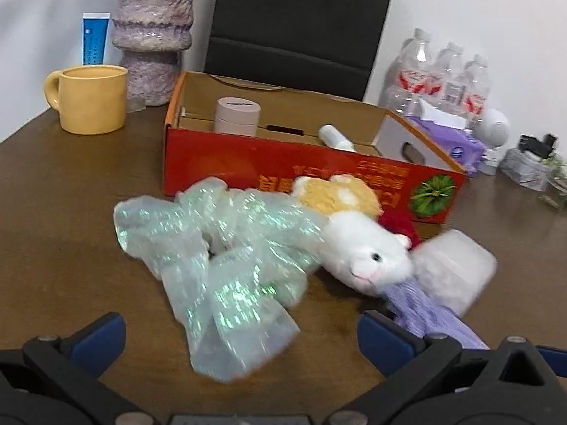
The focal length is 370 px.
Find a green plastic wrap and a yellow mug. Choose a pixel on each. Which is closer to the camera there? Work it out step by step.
Green plastic wrap: at (230, 299), depth ≈ 19.4 cm
Yellow mug: at (86, 96), depth ≈ 40.9 cm
Depths: 19.4 < 40.9
Closer: green plastic wrap
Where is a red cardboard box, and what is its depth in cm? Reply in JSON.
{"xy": [410, 173], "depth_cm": 34.9}
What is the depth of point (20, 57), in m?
0.604
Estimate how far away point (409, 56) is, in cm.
56.8
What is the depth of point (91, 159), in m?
0.386
